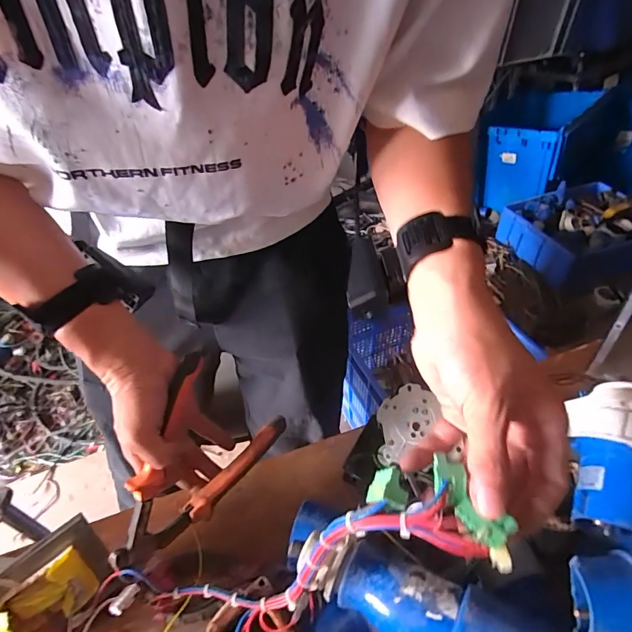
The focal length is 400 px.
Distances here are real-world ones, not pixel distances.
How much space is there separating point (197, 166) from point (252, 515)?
1.125 feet

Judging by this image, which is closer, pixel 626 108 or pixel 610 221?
pixel 610 221

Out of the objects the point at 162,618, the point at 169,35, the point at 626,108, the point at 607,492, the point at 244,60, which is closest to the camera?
the point at 169,35

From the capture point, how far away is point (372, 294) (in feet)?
0.94

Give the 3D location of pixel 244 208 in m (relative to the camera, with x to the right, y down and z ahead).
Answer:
(-0.058, -0.088, 0.330)

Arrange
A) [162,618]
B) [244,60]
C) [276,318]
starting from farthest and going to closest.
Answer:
[276,318], [162,618], [244,60]

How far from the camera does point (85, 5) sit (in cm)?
18.9

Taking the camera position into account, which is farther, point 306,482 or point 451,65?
point 306,482

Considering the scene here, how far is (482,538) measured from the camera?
20.8 centimetres

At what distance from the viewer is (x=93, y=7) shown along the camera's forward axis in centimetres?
19.0

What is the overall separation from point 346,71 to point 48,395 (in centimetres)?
163.2

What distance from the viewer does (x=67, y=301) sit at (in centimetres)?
33.4

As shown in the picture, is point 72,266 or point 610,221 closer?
point 72,266

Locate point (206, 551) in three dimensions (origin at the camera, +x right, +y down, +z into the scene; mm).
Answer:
(-103, 223, 381)

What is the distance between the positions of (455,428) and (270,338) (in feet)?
1.01

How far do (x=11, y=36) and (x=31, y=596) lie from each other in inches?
15.49

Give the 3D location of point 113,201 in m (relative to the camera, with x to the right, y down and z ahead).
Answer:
(-0.147, -0.083, 0.293)

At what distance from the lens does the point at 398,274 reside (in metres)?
0.29

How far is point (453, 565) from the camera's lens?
1.153ft

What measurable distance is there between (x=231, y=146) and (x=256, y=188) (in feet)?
0.16

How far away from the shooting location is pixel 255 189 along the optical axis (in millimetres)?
315

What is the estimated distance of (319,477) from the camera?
0.46 metres

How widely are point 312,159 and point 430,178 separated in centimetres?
9.3
